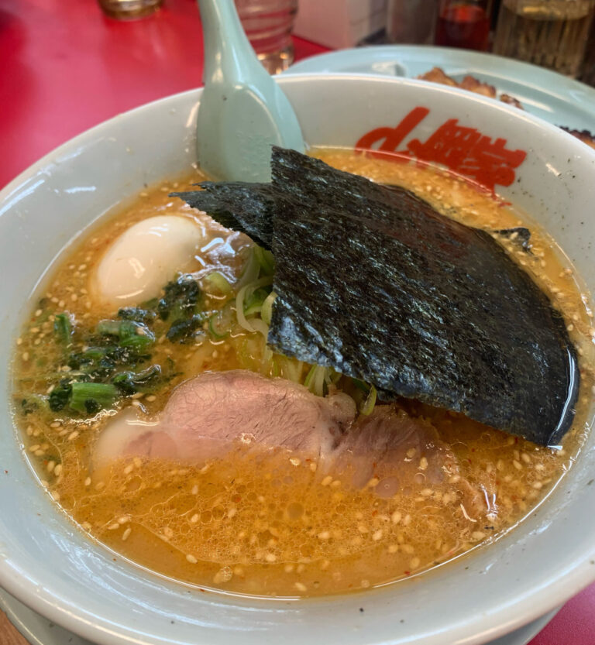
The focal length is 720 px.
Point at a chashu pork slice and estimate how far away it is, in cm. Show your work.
Position in the image: (288, 429)
Edge pixels: (121, 413), (455, 457)
Apparent size = √((455 − 121)² + (457 − 413)²) = 337 px
Physical size ≈ 9.4 cm
Depth = focal length × physical size ÷ apparent size = 720 × 9.4 ÷ 337 = 20.1 cm
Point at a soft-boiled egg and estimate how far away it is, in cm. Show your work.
Position in the image: (146, 259)
Edge pixels: (95, 294), (197, 224)
Apparent size = √((197 − 95)² + (294 − 224)²) = 124 px
Physical size ≈ 4.1 cm
Depth = focal length × physical size ÷ apparent size = 720 × 4.1 ÷ 124 = 23.8 cm
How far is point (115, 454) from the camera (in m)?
0.199
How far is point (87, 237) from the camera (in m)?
0.253
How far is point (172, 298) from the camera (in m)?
0.233
